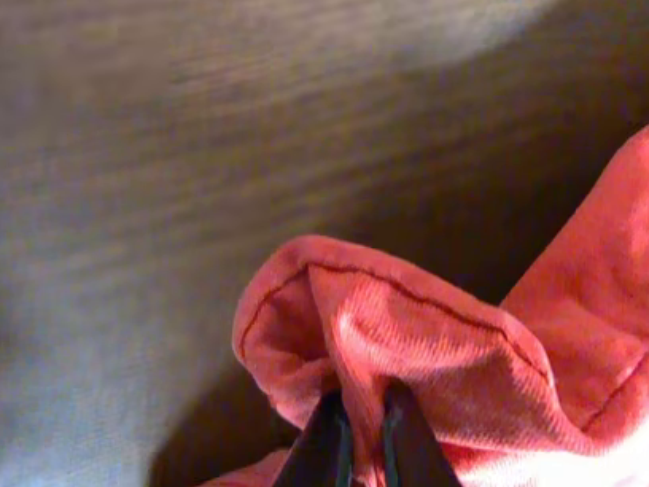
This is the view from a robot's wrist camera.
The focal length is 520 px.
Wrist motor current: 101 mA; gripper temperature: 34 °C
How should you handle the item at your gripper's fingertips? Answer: Pinch the fabric firmly but move it slowly so that it doesn't slip or bunch up.
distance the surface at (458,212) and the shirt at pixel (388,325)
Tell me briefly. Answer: Around 8.4 centimeters, point to point.
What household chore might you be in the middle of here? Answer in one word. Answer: Folding
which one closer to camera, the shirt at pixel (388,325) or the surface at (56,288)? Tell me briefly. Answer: That's the shirt at pixel (388,325).
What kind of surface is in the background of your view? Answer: A brown, wood-like surface
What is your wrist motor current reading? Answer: 101 mA
